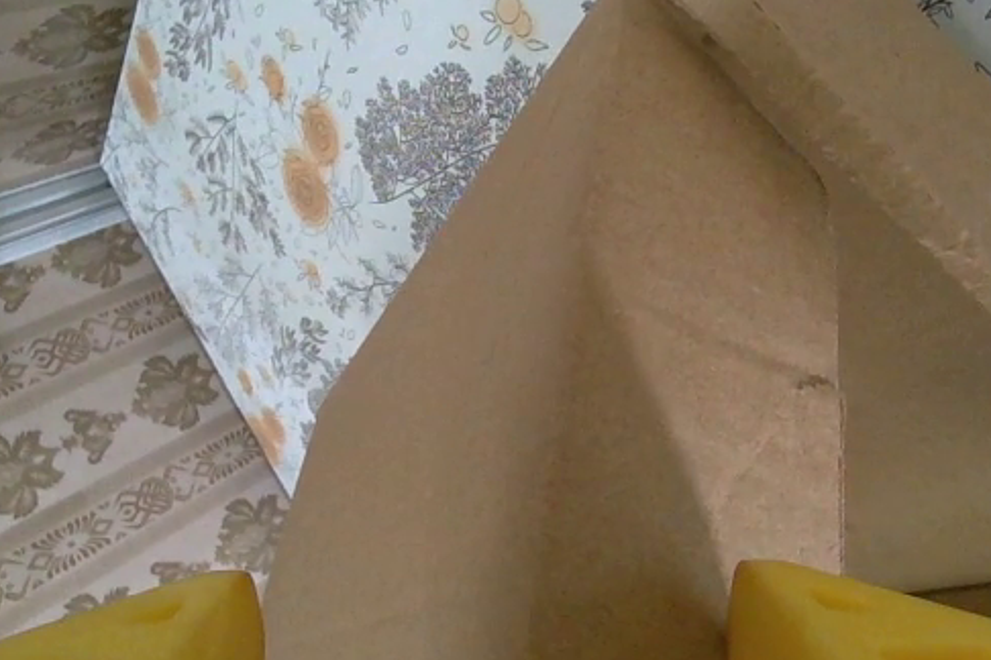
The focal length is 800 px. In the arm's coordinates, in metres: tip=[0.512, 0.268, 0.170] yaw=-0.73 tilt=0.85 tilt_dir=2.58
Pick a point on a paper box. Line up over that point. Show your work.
Paper box: pixel (720, 302)
Where the gripper would land: (495, 603)
Gap right in the image ≈ -0.005 m (as if seen from straight overhead; perspective puts the point's pixel right of the landing spot)
Gap up in the image ≈ 0.017 m
Image right, in the arm's axes = (cos(yaw), sin(yaw)) = (cos(-0.73), sin(-0.73)) = (0.745, -0.667)
Image up, in the arm's axes = (-sin(yaw), cos(yaw)) = (0.667, 0.745)
Move = gap right · image right + gap up · image up = -0.005 · (0.745, -0.667) + 0.017 · (0.667, 0.745) = (0.008, 0.016) m
New position = tip + move = (0.512, 0.268) + (0.008, 0.016) = (0.520, 0.284) m
Distance to move = √(0.008² + 0.016²) = 0.018 m
Already lined up (within 0.02 m)? 0.018 < 0.02, so yes
